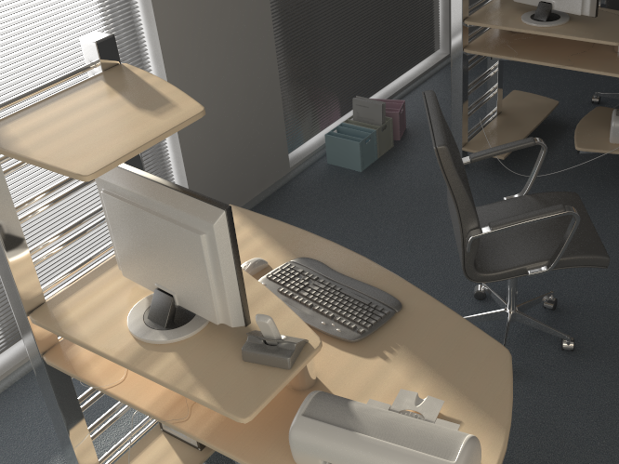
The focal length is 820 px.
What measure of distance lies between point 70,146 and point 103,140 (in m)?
0.08

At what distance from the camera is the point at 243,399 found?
2.08 m

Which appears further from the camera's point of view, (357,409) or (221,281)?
(221,281)

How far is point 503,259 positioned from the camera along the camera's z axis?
312cm

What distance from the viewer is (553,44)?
432cm

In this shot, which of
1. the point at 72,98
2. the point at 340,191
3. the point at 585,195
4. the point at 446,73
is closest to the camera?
the point at 72,98

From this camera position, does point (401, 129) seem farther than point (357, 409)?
Yes

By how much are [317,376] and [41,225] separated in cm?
175

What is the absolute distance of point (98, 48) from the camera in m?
2.43

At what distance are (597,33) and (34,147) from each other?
2935 mm

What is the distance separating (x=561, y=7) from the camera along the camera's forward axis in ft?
13.4

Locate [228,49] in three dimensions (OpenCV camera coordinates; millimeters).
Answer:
(-408, -918, 4157)

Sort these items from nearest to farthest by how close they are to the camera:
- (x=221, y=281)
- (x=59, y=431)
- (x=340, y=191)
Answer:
(x=221, y=281) < (x=59, y=431) < (x=340, y=191)

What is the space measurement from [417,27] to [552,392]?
11.0 ft

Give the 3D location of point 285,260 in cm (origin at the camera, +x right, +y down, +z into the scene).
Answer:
(-8, 10, 285)

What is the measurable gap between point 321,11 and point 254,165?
3.39 feet

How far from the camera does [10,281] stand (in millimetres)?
2423

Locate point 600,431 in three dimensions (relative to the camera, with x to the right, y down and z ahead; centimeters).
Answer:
(108, 74, 301)

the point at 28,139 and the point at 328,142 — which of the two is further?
the point at 328,142

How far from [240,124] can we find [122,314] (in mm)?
2129

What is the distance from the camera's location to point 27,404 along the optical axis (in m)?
3.46

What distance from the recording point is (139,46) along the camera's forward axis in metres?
3.78

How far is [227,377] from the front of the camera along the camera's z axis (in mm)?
2157
